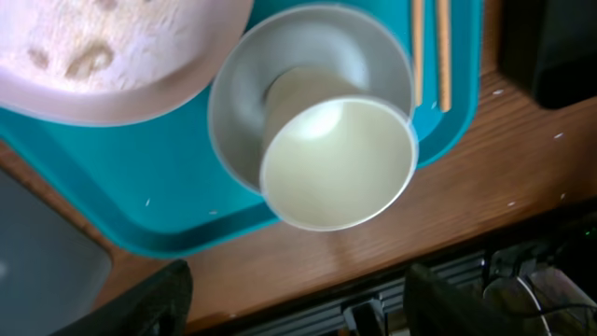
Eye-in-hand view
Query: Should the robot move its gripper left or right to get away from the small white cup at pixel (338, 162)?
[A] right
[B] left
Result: B
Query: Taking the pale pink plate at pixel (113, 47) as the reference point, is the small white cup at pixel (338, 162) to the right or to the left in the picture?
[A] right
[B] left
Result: A
